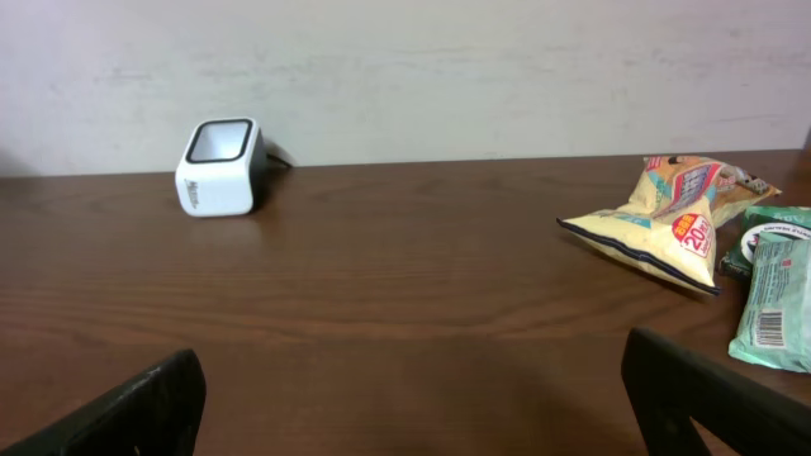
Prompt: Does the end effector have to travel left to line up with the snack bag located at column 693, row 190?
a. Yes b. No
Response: b. No

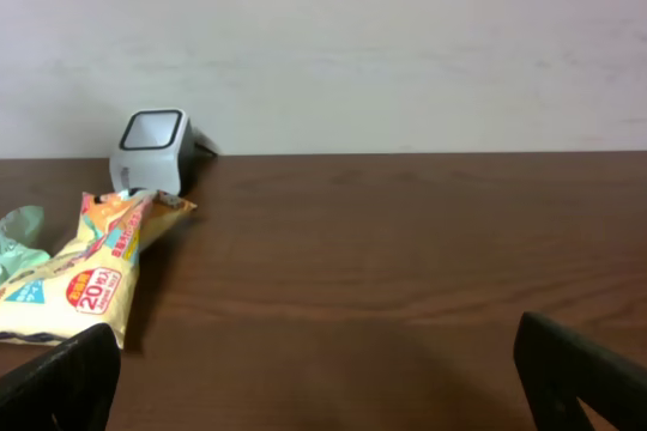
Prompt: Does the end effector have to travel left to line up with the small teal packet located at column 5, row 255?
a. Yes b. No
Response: a. Yes

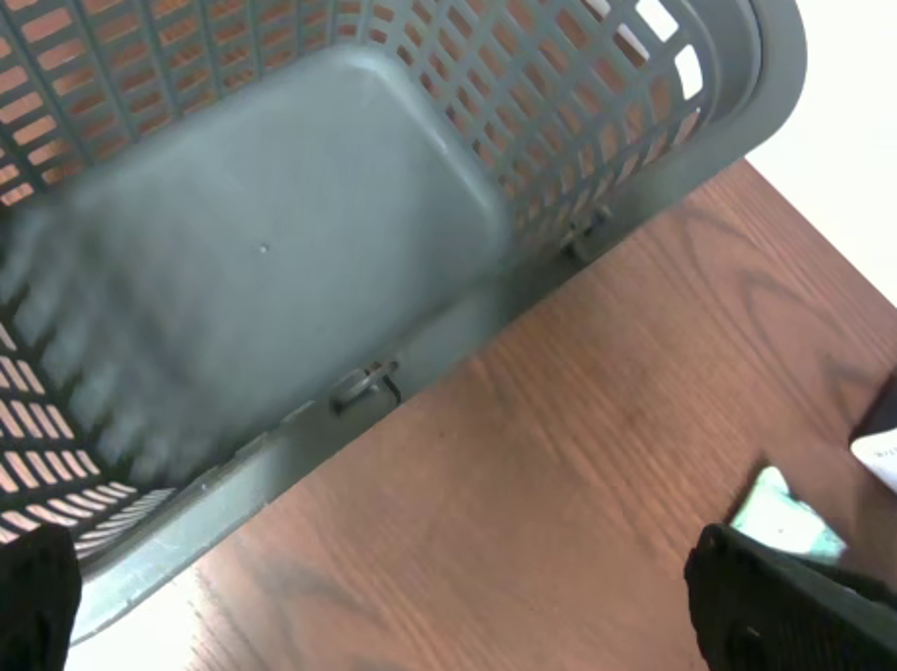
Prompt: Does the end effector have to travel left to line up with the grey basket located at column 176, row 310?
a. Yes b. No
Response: a. Yes

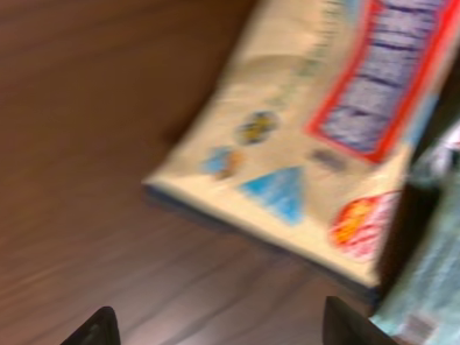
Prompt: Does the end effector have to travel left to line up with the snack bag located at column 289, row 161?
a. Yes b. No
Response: b. No

